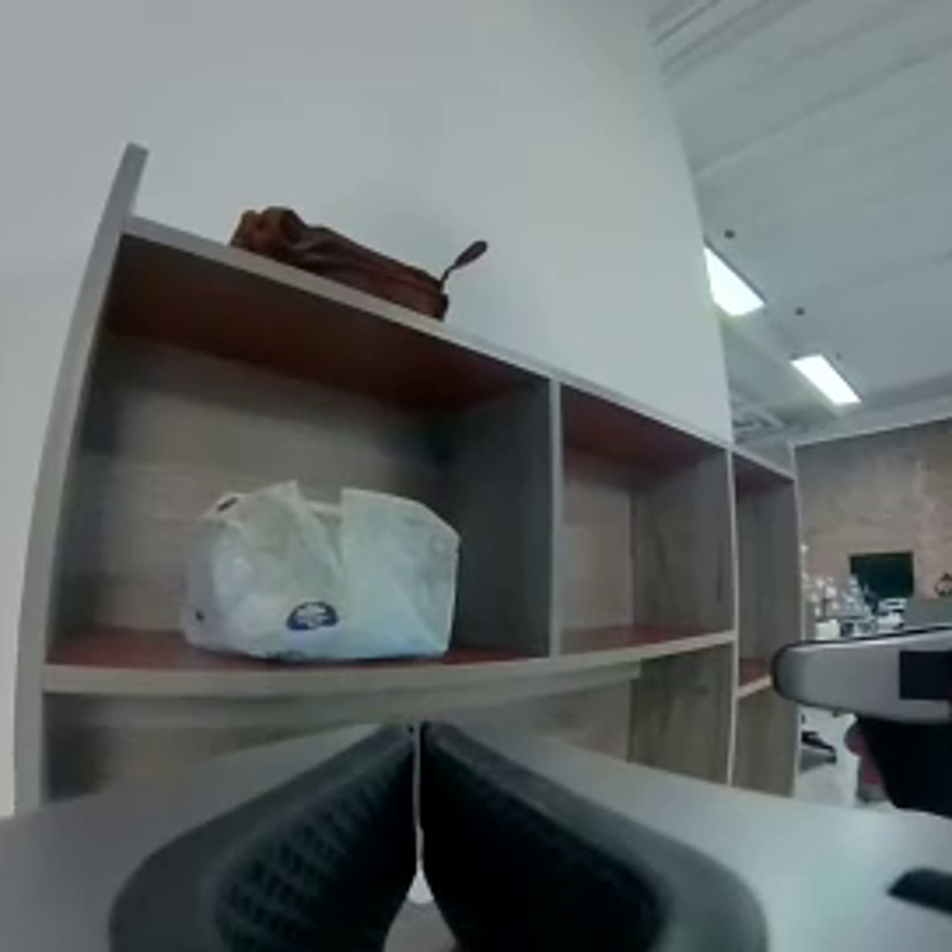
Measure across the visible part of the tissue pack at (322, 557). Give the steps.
True size ≈ 8.9 cm
Edge pixels: (317, 659), (326, 498)
Size in the image = √((326 - 317)² + (659 - 498)²) = 161 px
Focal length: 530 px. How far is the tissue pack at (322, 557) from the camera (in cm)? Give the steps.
Distance from the camera = focal length × true size / size in the image = 530 × 8.9 / 161 = 29.3 cm
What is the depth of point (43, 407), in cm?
30.9
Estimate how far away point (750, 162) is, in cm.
187.9
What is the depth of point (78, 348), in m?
0.215
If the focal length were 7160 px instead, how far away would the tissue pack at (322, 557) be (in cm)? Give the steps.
Distance from the camera = focal length × true size / size in the image = 7160 × 8.9 / 161 = 395.8 cm
